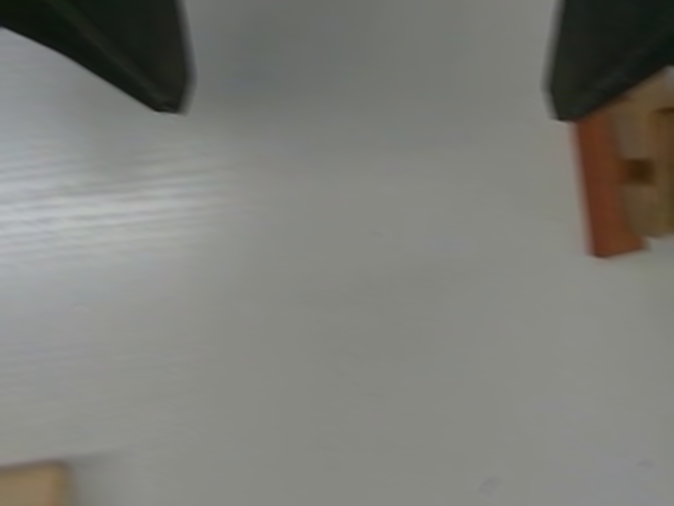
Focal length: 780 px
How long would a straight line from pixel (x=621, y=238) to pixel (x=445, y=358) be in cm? ~12.3 centimetres
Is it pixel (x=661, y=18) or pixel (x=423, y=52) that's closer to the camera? pixel (x=661, y=18)
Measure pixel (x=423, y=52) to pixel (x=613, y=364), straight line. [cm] ~21.7 centimetres
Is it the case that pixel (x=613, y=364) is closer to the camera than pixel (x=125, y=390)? no
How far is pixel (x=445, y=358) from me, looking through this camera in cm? ~43.3 centimetres
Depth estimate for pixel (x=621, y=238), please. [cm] ~44.0 centimetres
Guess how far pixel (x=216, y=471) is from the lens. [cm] ~40.5 centimetres
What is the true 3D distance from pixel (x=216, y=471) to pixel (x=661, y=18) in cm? ~35.8 centimetres
